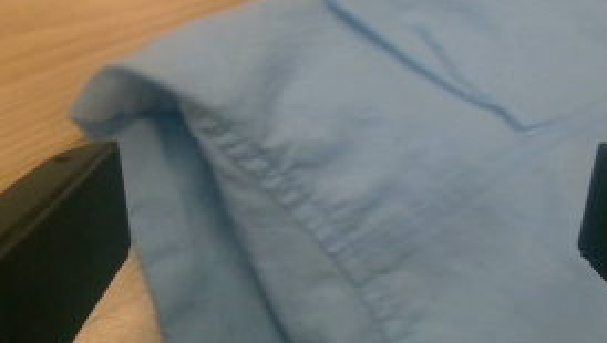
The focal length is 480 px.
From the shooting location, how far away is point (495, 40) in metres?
0.19

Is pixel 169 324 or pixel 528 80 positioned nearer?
pixel 169 324

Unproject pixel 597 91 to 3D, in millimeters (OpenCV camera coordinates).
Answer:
(111, -30, 177)

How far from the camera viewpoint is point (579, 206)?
0.509 ft

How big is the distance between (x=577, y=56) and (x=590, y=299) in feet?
0.32

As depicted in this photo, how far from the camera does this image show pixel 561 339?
13.6 cm

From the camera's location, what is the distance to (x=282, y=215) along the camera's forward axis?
0.487ft

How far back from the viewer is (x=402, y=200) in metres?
0.15

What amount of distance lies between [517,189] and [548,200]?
0.40 inches

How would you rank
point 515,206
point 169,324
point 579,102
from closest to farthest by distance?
point 169,324
point 515,206
point 579,102

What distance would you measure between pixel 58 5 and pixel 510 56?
0.18m

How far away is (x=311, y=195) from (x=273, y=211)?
0.042 feet

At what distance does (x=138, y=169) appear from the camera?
15.1 cm

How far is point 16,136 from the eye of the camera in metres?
0.15

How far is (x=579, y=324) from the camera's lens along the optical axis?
0.454 ft

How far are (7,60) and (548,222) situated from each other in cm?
19.1

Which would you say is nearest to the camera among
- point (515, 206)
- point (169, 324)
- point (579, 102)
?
point (169, 324)

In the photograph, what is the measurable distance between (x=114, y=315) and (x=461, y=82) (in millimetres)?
138

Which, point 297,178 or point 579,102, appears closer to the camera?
point 297,178

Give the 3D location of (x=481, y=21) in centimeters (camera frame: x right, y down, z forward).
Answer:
(7.3, -6.1, 19.1)

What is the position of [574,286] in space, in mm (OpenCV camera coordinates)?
(80, 34, 143)

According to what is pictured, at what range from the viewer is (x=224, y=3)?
0.614ft

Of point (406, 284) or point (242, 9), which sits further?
point (242, 9)
